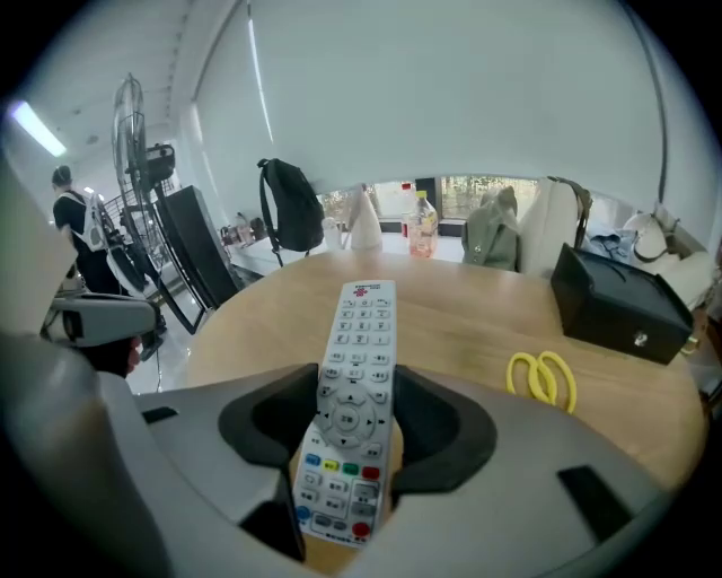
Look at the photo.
* **3D dist pixel (x=251, y=236) to the long white remote control at pixel (x=359, y=339):** 174.0 centimetres.
